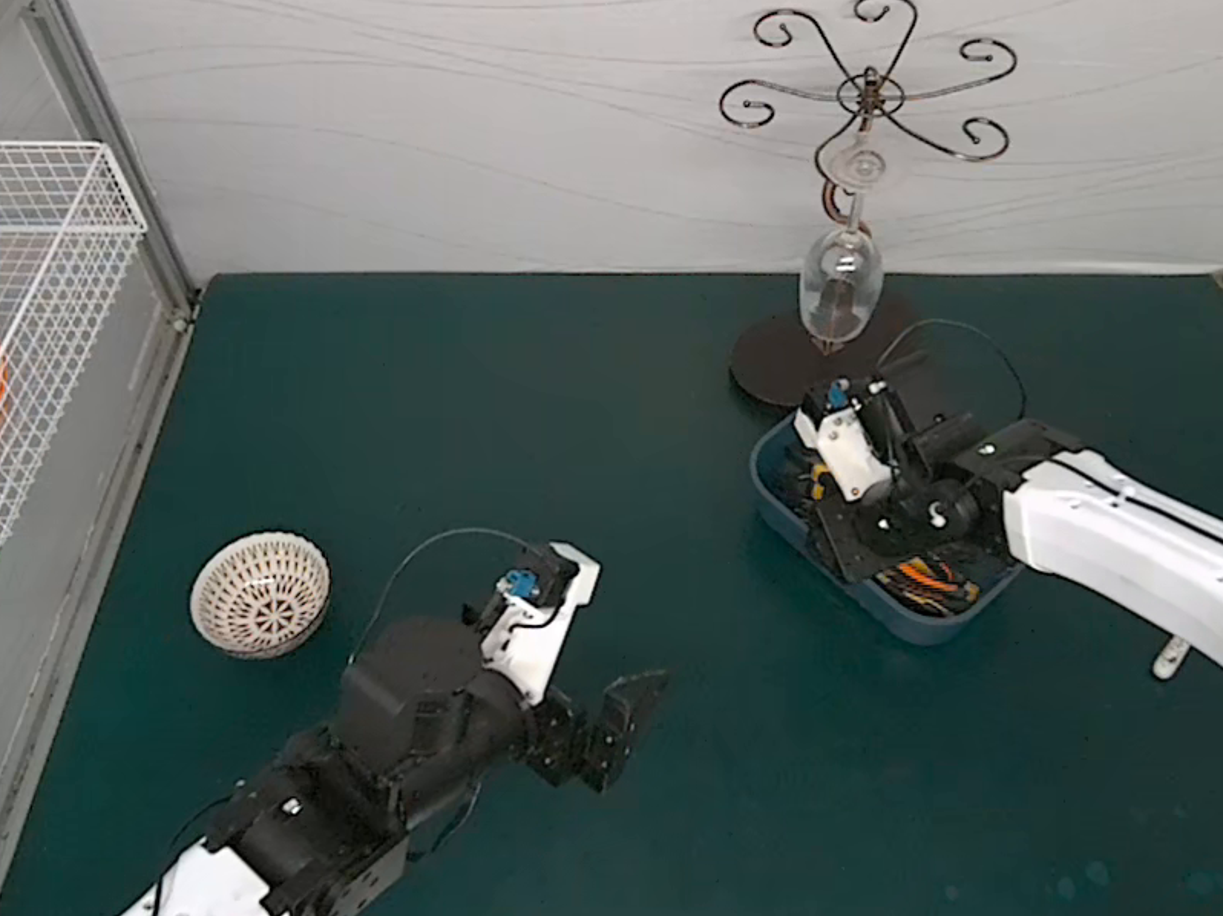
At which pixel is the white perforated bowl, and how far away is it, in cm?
(255, 595), 97.4 cm
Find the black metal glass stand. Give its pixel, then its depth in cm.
(779, 368), 115.2 cm
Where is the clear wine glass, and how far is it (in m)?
(842, 278), 0.964 m
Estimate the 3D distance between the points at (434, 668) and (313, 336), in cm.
69.3
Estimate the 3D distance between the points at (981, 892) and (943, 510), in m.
0.348
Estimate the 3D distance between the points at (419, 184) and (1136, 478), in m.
0.790
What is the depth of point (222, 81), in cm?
107.2
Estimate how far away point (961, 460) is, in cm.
67.7
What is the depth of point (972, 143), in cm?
89.3
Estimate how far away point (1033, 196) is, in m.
1.211
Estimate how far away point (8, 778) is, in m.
0.940
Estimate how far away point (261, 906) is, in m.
0.536
